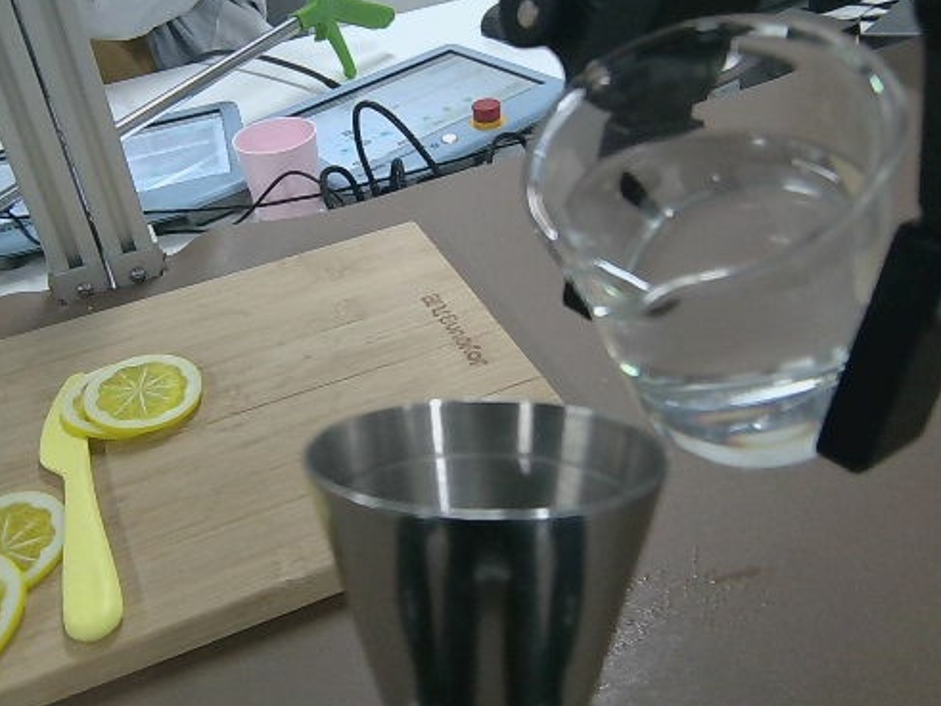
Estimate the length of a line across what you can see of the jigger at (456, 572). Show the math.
Physical span ≈ 3.6 cm
Endpoints: (340, 572), (631, 572)
Span in the image = 631 - 340 = 291 px
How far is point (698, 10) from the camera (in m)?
0.157
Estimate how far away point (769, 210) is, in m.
0.132
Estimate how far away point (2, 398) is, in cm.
46.5
